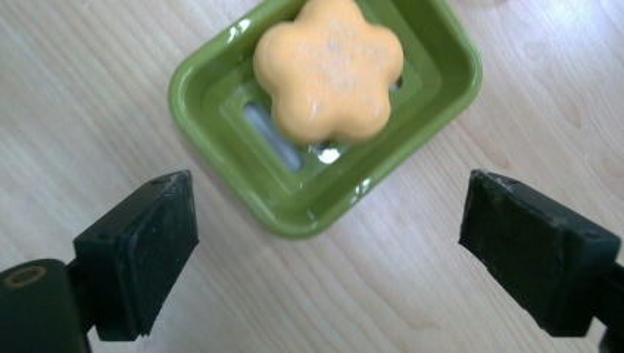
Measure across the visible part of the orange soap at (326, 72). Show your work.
Real size ≈ 5.9 cm
Opposite edges: (255, 72), (401, 72)
Apparent size = 401 - 255 = 146 px
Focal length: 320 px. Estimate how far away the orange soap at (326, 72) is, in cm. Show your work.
Distance = focal length · real size / apparent size = 320 · 5.9 / 146 = 12.9 cm
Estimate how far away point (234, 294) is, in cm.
16.7
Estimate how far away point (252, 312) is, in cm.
16.8
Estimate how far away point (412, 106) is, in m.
0.16
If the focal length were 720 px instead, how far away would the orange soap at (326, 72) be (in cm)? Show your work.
Distance = focal length · real size / apparent size = 720 · 5.9 / 146 = 29.1 cm
